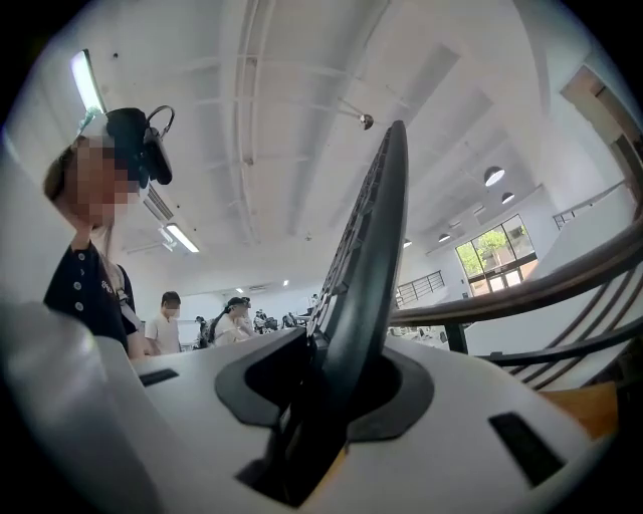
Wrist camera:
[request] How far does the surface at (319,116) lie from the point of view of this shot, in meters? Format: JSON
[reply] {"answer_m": 1.86}
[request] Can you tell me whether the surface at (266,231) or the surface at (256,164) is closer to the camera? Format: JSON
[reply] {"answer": "surface at (256,164)"}
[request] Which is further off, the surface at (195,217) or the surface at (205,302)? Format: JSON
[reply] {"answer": "surface at (205,302)"}
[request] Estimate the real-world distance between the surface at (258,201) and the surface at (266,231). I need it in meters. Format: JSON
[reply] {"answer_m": 1.25}
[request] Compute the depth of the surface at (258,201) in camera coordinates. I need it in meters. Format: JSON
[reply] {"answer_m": 3.12}
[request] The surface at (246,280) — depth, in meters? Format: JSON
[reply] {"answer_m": 4.62}
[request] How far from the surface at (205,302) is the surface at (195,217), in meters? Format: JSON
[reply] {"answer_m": 3.31}
